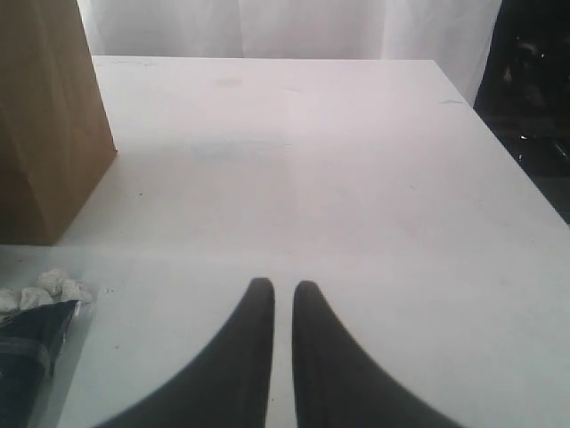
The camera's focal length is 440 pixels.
What is the distance between the camera and the bag at (58,151)?
=> The bag at (58,151) sits about 357 millimetres away.
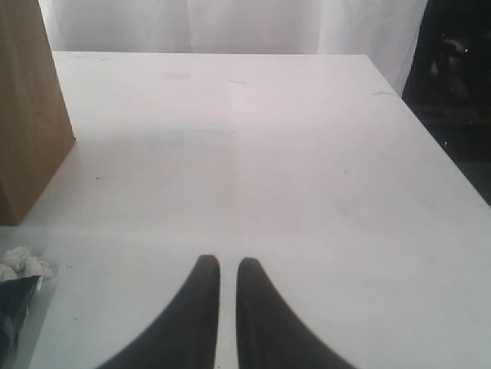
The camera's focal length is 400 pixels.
What is the distance between the camera and the bag at (21,138)?
=> The bag at (21,138) sits about 357 millimetres away.
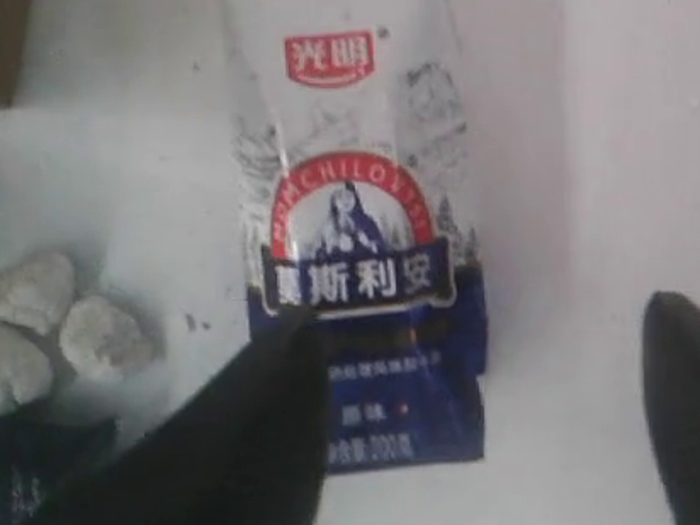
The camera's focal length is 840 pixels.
What is the distance between the camera and the packet at (347,111)?
=> The packet at (347,111) sits about 163 millimetres away.
